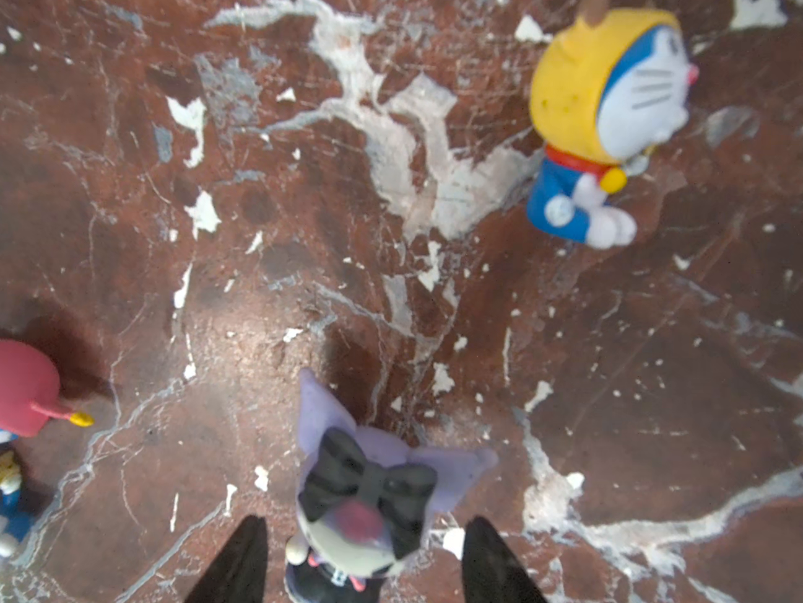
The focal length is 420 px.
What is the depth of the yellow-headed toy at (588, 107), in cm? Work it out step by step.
Actual size ≈ 2.8 cm
Edge pixels: (532, 82), (663, 142)
Size in pixels = √((663 - 532)² + (142 - 82)²) = 144 px
Distance = focal length × actual size / size in pixels = 420 × 2.8 / 144 = 8.2 cm
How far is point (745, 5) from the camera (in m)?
0.095
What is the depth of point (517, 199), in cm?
11.0
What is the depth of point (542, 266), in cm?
11.4
